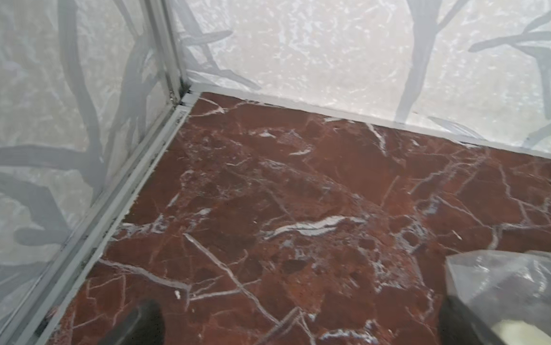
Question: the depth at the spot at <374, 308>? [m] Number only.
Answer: 0.340

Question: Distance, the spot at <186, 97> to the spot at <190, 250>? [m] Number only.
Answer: 0.267

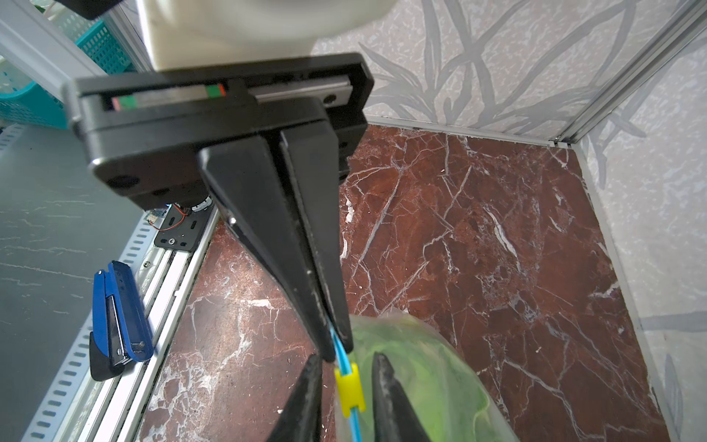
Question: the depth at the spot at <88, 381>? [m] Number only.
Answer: 0.341

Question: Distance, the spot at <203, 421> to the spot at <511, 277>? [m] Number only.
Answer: 0.504

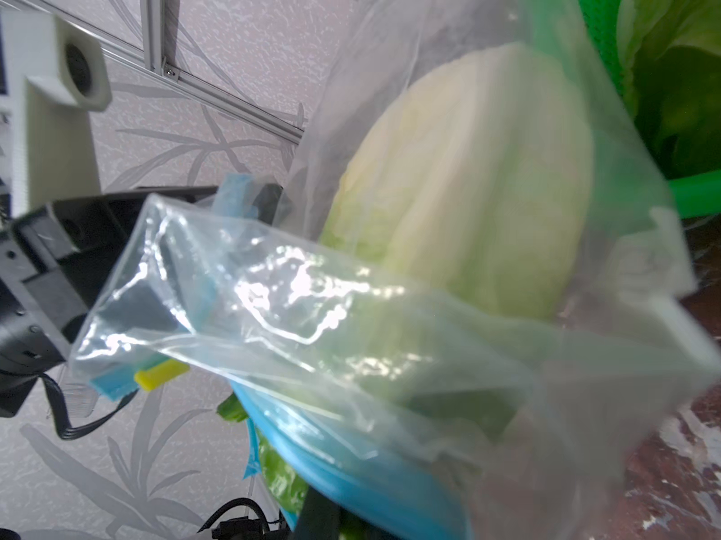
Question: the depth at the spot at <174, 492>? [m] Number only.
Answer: 0.655

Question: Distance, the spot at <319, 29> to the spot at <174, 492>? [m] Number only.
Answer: 0.931

